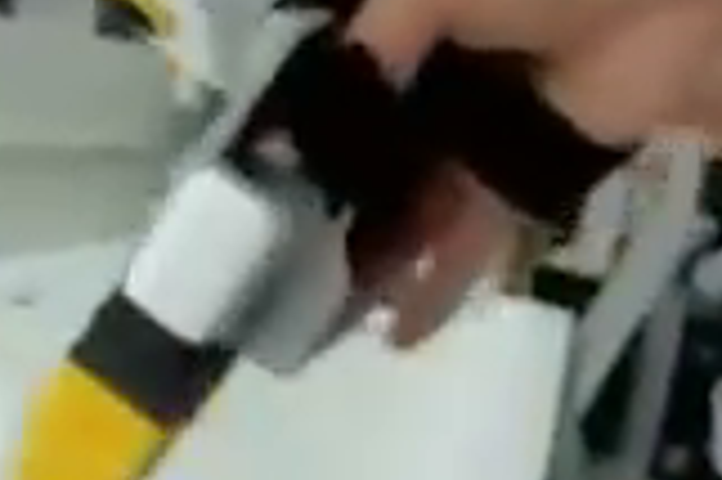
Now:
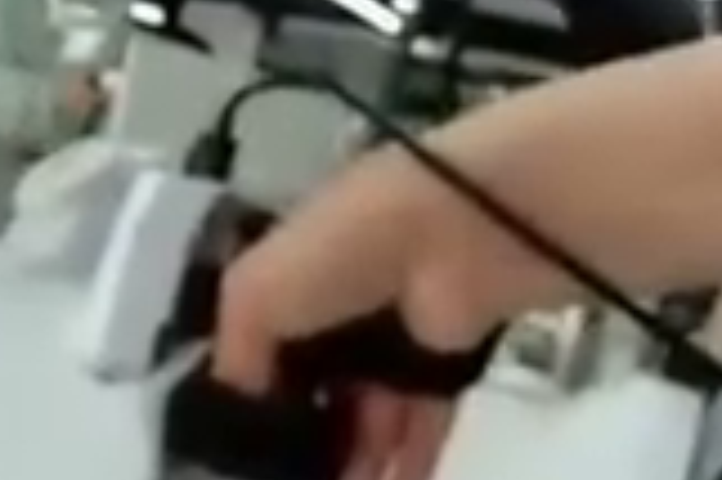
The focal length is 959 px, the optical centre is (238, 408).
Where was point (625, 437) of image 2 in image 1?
[492, 366]
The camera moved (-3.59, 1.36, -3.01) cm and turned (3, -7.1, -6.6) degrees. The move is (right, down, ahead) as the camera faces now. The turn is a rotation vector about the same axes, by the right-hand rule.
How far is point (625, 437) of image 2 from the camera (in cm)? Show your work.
Same point in image 1: (492, 366)
Lens distortion: too large to triangulate
Estimated depth ≈ 124.4 cm
